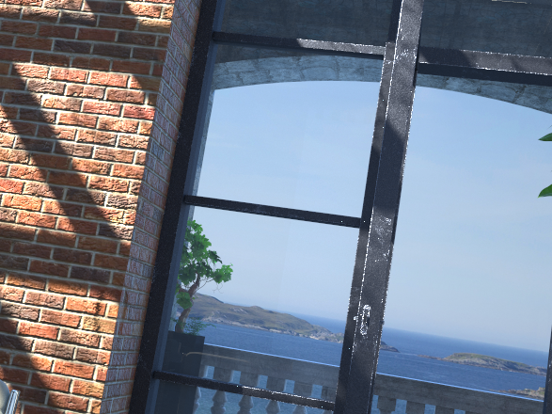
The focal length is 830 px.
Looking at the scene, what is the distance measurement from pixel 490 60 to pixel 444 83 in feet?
12.7

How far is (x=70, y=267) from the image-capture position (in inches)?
138

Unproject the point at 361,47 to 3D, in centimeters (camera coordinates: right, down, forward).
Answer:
(40, -75, 396)

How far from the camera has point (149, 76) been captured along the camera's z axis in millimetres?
3609

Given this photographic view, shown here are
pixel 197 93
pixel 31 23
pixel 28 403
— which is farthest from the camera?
pixel 197 93

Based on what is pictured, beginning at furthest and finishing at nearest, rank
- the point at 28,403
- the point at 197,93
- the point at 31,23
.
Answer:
the point at 197,93
the point at 31,23
the point at 28,403

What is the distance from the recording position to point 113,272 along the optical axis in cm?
348

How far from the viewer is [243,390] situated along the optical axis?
3761mm

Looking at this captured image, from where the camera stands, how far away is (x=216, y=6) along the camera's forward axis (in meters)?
4.06

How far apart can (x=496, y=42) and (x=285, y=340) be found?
169cm

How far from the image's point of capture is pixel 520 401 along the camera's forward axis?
677 centimetres

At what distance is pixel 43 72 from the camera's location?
3.68 metres

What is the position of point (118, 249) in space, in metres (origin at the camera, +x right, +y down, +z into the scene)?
(-0.67, 0.18, 3.49)

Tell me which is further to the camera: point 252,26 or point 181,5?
point 252,26

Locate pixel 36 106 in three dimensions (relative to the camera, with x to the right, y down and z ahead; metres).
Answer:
(-1.06, -0.44, 3.66)

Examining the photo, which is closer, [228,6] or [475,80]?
[228,6]

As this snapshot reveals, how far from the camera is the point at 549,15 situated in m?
3.90

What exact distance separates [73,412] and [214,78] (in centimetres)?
171

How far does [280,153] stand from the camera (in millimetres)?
3965

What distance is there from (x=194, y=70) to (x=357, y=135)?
2.78 feet

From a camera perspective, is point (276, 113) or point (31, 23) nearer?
point (31, 23)

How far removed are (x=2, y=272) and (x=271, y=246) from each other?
1211mm

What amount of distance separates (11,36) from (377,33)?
1704 millimetres
